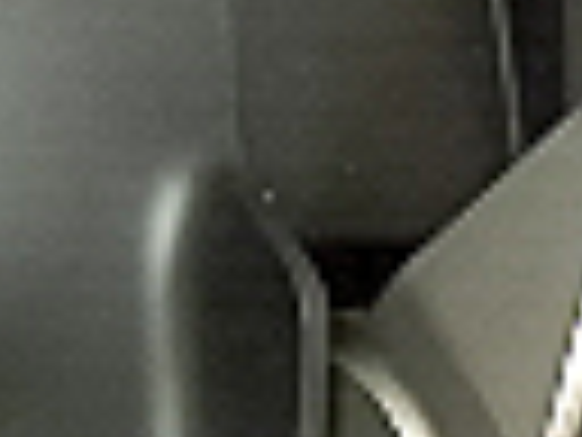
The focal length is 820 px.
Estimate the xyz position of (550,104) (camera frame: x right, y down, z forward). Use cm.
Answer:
(12.5, -5.5, 40.5)

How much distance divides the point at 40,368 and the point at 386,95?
205 millimetres

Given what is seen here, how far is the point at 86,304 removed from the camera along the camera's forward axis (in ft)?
0.846

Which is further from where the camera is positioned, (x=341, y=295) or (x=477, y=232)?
(x=341, y=295)

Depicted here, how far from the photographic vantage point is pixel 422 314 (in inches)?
9.66

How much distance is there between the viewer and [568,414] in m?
0.214

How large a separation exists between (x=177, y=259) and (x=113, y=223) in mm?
24

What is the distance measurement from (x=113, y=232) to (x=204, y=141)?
4.6 centimetres

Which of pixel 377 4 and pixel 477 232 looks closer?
pixel 477 232

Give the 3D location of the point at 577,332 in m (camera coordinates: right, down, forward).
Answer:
(0.073, 0.029, 0.209)

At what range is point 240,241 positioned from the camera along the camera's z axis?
0.877 feet

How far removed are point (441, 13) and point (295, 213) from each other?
136 millimetres

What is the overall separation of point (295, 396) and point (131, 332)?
0.058 m

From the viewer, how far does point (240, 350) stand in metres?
0.266

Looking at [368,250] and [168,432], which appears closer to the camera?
[168,432]

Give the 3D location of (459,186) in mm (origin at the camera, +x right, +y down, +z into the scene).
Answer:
(79, -15, 392)

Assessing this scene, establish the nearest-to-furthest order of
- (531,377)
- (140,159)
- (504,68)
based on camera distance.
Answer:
(531,377) < (140,159) < (504,68)

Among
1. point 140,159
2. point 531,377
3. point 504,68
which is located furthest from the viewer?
point 504,68

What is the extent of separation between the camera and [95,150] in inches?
10.26

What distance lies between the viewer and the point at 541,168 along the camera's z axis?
8.74 inches

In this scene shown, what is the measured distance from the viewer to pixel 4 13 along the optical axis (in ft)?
0.805

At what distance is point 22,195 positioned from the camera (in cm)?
24.7
